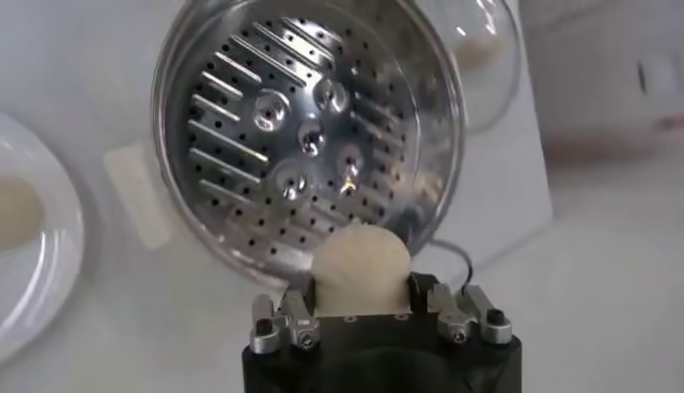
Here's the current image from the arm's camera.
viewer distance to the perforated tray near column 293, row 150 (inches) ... 14.5
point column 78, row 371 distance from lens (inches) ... 17.1
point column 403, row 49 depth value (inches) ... 15.5
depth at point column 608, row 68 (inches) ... 33.3
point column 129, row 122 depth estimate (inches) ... 16.9
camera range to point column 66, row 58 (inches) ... 15.5
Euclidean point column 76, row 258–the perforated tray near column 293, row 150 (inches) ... 11.3
